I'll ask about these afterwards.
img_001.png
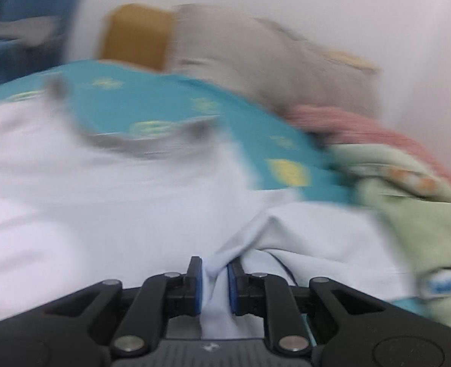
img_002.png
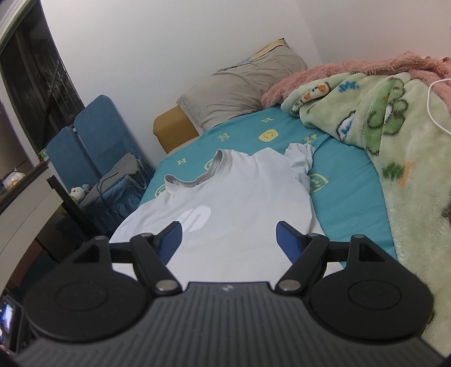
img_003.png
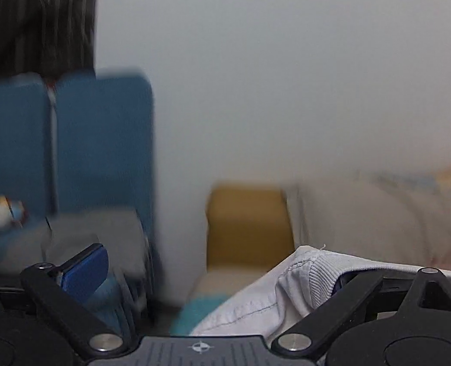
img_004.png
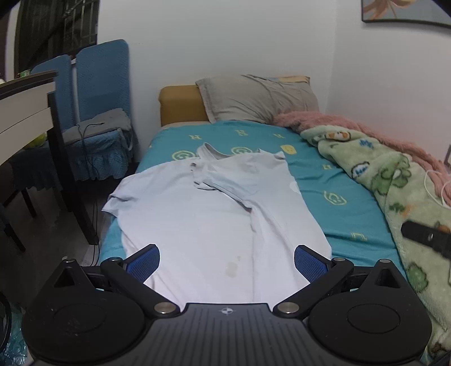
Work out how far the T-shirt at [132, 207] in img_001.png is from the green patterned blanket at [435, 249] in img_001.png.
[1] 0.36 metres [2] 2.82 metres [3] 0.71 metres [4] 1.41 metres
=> [1]
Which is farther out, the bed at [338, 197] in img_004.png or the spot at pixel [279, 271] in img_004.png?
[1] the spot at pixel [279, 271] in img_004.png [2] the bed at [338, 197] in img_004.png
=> [2]
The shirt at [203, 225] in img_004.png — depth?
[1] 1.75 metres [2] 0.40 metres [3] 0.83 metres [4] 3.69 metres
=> [2]
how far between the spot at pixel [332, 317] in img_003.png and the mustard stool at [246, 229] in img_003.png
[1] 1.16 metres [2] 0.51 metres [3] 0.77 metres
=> [3]
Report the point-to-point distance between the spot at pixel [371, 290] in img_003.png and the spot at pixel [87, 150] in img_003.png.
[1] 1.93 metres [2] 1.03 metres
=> [2]
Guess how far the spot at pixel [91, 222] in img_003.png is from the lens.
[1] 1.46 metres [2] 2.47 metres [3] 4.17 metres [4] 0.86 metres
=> [4]
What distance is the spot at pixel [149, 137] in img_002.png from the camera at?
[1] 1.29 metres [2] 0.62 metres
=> [1]
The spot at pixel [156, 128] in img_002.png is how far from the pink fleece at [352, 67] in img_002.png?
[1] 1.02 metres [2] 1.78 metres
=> [1]
